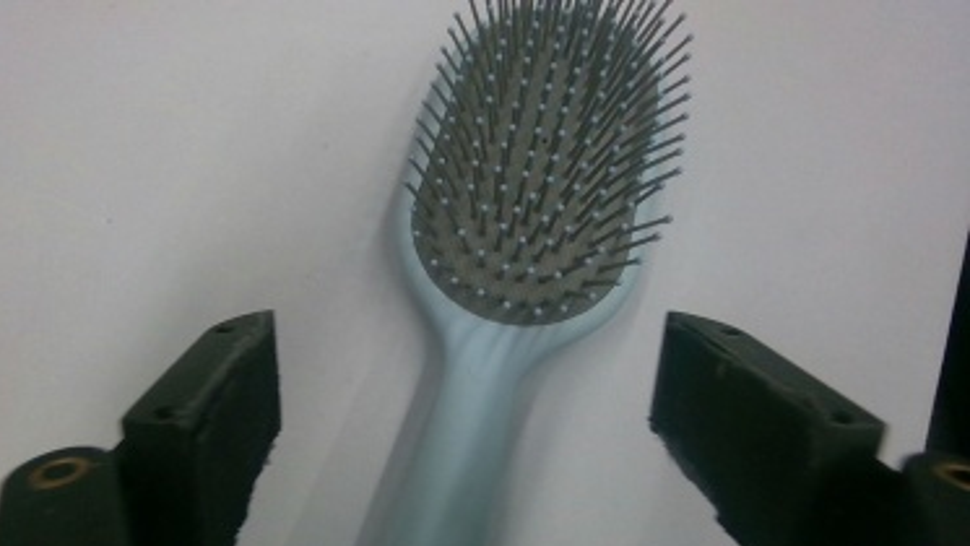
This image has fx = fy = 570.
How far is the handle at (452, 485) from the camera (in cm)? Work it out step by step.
Actual size ≈ 2.7 cm
Edges: (405, 474), (498, 496)
Apparent size = sqrt((498 - 405)^2 + (496 - 474)^2) = 96 px
Depth = focal length * actual size / apparent size = 570 * 2.7 / 96 = 16.0 cm
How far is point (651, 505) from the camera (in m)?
0.16
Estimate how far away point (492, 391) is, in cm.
15.9
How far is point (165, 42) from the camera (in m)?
0.21
